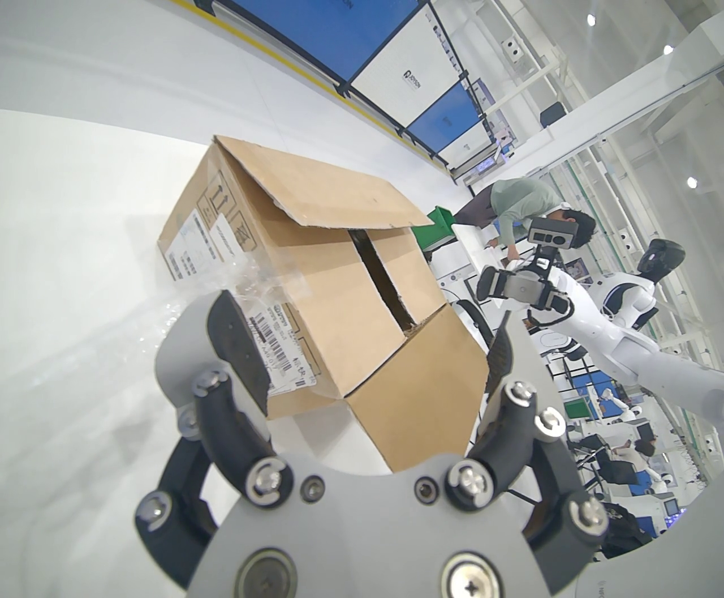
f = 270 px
closer one (the spot at pixel x=583, y=42, the box seen at x=316, y=272): the box seen at x=316, y=272
depth reading for the spot at pixel x=496, y=445: 67 mm
the spot at pixel x=405, y=187 depth from viewpoint: 3239 mm
